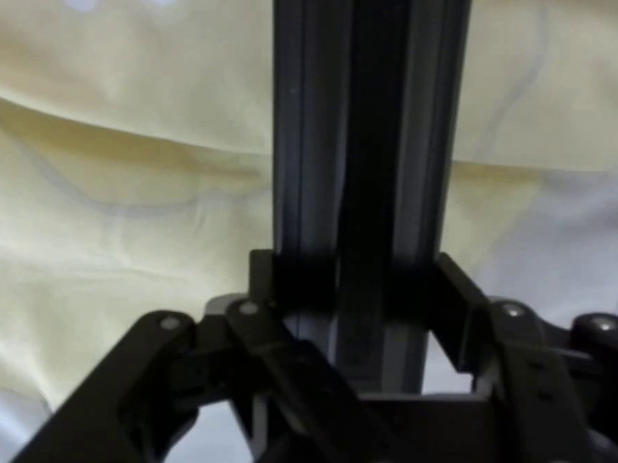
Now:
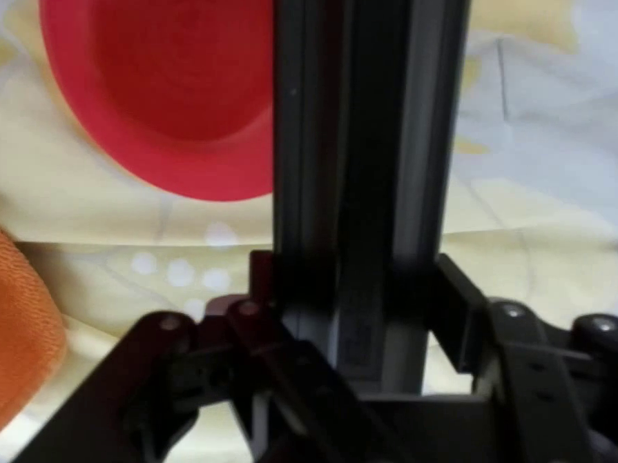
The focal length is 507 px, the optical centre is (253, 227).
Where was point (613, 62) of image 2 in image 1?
out of view
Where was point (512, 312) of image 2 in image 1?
on the gripper
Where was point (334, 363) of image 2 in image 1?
moved
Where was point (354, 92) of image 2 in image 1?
moved
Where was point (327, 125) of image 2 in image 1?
moved
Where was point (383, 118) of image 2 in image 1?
moved
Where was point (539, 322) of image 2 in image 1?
on the gripper
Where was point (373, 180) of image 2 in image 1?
moved
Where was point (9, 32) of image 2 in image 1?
out of view
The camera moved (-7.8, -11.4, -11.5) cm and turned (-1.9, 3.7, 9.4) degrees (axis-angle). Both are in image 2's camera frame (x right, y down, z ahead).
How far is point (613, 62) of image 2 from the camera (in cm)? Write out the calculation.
In image 1: out of view, so can't triangulate
Estimated depth ≈ 25.1 cm
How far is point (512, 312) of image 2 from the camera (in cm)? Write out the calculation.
In image 1: it moves with the camera, so can't triangulate
Estimated depth ≈ 12.3 cm
